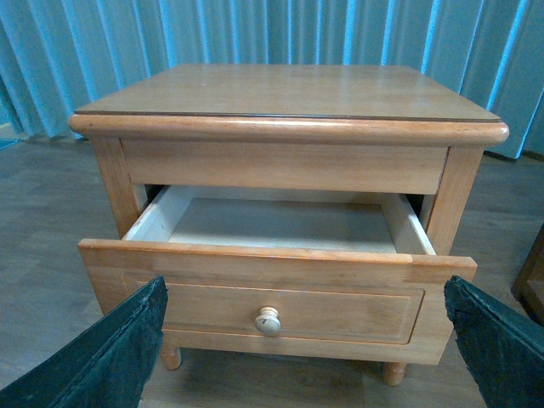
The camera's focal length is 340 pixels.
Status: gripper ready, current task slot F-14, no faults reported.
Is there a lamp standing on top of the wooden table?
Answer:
No, the top is bare.
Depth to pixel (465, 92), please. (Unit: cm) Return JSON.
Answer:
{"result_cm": 148.2}
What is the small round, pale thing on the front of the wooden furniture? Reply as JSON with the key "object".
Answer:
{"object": "knob"}
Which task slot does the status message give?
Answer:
F-14
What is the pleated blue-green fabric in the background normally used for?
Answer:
Covering a window or screening an area
